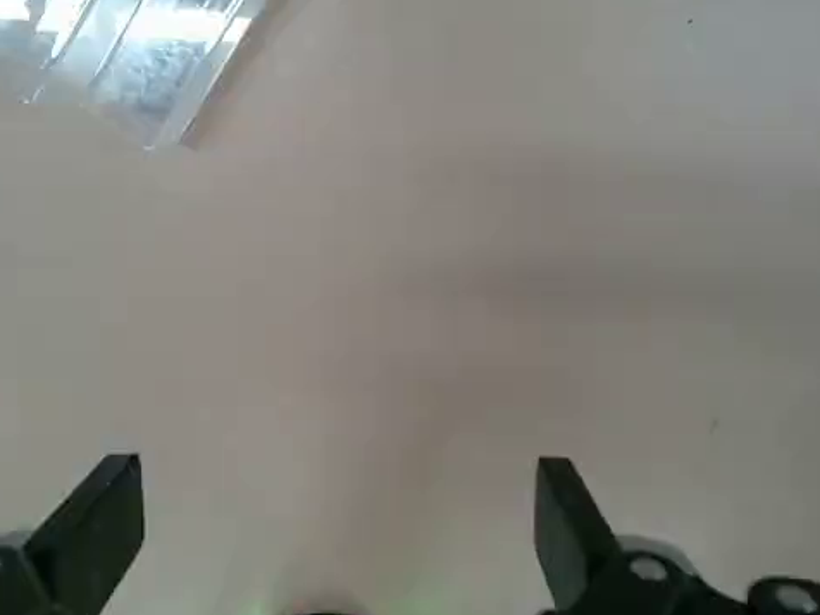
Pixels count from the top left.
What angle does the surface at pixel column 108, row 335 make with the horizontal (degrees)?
0
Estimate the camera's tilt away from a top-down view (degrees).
19
